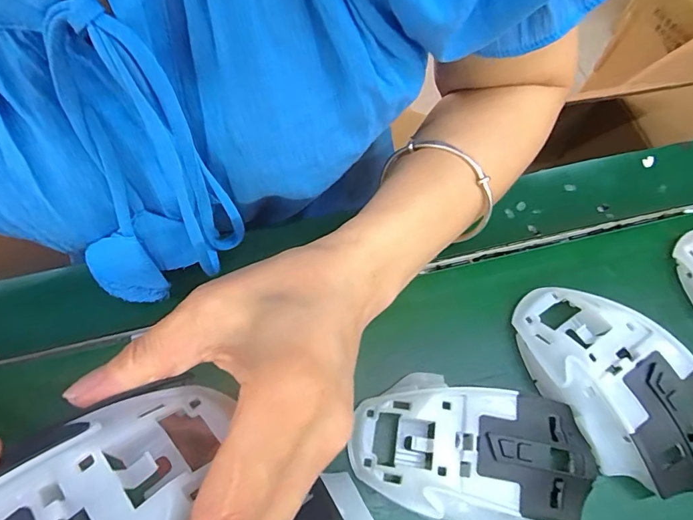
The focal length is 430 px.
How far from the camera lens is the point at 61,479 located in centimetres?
12.4

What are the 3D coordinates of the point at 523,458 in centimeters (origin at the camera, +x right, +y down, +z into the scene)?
(7.9, 8.8, 19.3)

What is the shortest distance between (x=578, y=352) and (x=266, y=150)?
0.182 m

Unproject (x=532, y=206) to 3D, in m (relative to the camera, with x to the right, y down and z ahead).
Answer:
(0.123, -0.036, 0.285)

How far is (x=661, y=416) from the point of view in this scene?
0.669 feet

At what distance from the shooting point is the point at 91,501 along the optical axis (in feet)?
0.402

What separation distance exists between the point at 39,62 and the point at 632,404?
28.6 cm

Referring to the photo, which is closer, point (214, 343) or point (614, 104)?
point (214, 343)

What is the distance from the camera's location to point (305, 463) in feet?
0.448

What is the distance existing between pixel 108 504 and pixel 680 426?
0.239 meters

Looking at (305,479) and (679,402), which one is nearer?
(305,479)

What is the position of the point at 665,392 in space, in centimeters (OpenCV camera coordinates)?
(15.1, 6.2, 20.3)

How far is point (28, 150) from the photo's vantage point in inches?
6.73

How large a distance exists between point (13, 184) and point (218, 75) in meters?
0.100

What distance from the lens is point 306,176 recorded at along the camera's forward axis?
216mm

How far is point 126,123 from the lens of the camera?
181 mm

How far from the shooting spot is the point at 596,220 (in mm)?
282

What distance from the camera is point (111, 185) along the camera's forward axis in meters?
0.191

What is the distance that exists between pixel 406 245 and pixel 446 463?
101 millimetres

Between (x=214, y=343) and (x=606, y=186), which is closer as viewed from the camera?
(x=214, y=343)

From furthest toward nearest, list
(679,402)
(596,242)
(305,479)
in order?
1. (596,242)
2. (679,402)
3. (305,479)

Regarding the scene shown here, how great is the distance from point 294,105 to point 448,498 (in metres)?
0.183

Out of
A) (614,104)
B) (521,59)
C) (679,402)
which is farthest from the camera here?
(614,104)
